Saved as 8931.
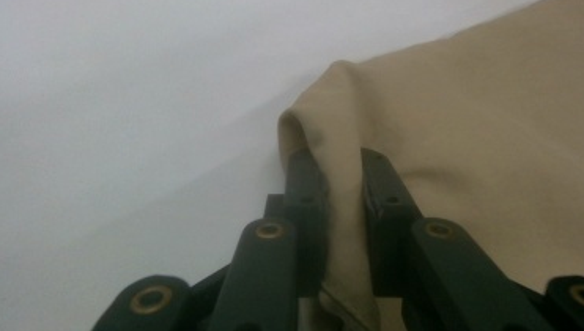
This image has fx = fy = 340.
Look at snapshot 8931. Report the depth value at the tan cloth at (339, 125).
around 100 mm

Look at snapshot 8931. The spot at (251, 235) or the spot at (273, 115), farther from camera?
the spot at (273, 115)

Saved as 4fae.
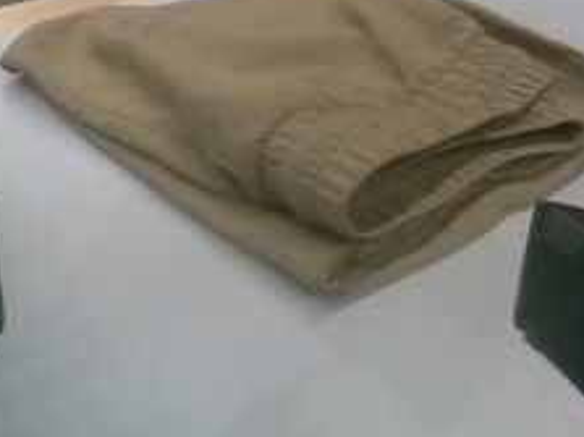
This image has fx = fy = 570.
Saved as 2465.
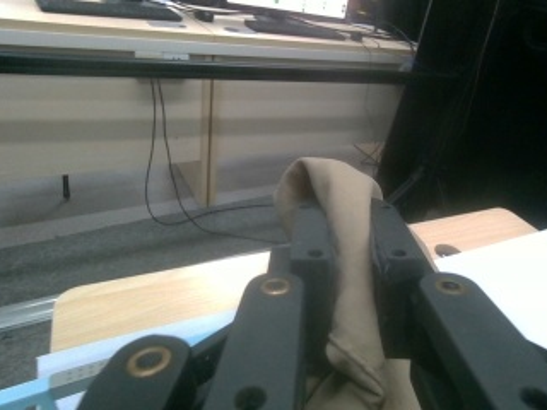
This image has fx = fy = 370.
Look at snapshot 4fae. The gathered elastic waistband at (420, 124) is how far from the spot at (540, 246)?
around 168 mm

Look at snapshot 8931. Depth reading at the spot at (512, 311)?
around 50 mm

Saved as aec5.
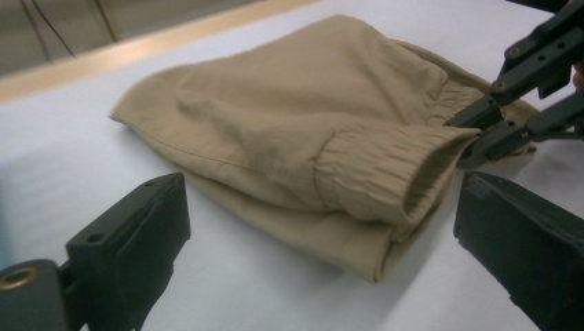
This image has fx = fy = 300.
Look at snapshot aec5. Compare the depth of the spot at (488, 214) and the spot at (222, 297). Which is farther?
the spot at (222, 297)

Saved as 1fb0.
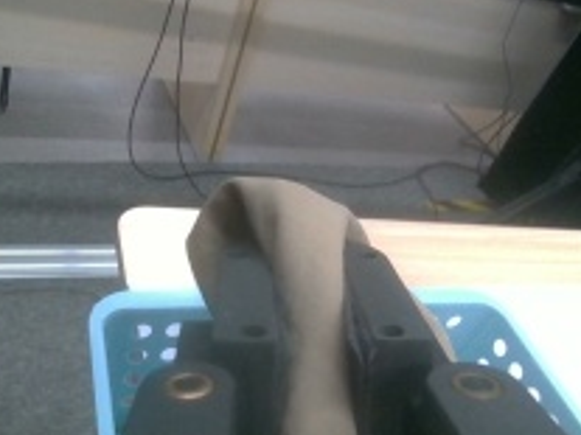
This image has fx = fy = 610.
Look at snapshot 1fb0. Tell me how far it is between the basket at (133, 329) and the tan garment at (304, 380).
around 179 mm

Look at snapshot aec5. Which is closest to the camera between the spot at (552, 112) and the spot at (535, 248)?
the spot at (535, 248)

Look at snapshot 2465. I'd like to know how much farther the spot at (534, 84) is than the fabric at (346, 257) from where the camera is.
around 1133 mm

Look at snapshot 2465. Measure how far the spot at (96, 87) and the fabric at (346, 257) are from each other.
around 1318 mm

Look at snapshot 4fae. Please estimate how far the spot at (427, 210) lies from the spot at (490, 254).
around 33 mm

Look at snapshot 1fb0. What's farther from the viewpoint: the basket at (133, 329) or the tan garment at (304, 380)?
the basket

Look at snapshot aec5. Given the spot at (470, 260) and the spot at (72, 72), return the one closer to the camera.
the spot at (470, 260)

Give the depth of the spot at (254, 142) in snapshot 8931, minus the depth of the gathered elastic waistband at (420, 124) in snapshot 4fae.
-132 mm

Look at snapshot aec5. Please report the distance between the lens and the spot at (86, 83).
around 303 mm

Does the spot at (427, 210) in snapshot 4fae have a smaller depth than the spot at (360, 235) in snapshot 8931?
no

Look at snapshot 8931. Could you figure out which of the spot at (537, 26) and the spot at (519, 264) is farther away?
the spot at (537, 26)

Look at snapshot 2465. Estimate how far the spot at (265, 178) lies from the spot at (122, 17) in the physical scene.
around 937 mm

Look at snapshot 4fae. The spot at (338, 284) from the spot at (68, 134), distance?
around 165 mm

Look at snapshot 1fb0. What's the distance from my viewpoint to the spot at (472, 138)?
around 2286 mm

